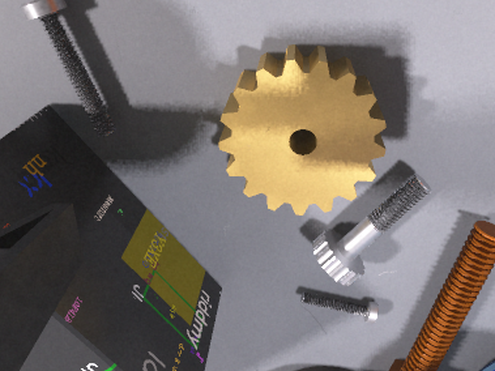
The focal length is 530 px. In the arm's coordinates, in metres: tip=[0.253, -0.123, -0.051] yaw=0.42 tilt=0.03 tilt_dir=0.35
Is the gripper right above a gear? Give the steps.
Gear: at (297, 107)
Where the gripper would land: (302, 161)
Offset right in the picture: about -0.002 m
Offset up in the picture: about 0.016 m
Picture right, in the arm's axes = (cos(yaw), sin(yaw)) = (cos(0.42), sin(0.42)) = (0.913, 0.408)
Picture up, in the arm's axes = (-sin(yaw), cos(yaw)) = (-0.408, 0.913)
Move = offset right * picture right + offset up * picture up = -0.002 * (0.913, 0.408) + 0.016 * (-0.408, 0.913) = (-0.008, 0.014) m
New position = tip + move = (0.253, -0.123) + (-0.008, 0.014) = (0.245, -0.109) m
Distance to move = sqrt((-0.008)^2 + 0.014^2) = 0.016 m
Lined up (within 0.02 m)? 0.016 < 0.02, so yes
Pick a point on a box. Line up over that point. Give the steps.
Box: at (109, 320)
Where the gripper would land: (302, 161)
Offset right in the picture: about -0.049 m
Offset up in the picture: about -0.029 m
Picture right, in the arm's axes = (cos(yaw), sin(yaw)) = (cos(0.42), sin(0.42)) = (0.913, 0.408)
Picture up, in the arm's axes = (-sin(yaw), cos(yaw)) = (-0.408, 0.913)
Move = offset right * picture right + offset up * picture up = -0.049 * (0.913, 0.408) + (-0.029) * (-0.408, 0.913) = (-0.033, -0.046) m
New position = tip + move = (0.253, -0.123) + (-0.033, -0.046) = (0.220, -0.169) m
Distance to move = sqrt((-0.033)^2 + (-0.046)^2) = 0.057 m
Lined up before the move (within 0.02 m)? 0.057 >= 0.02, so no
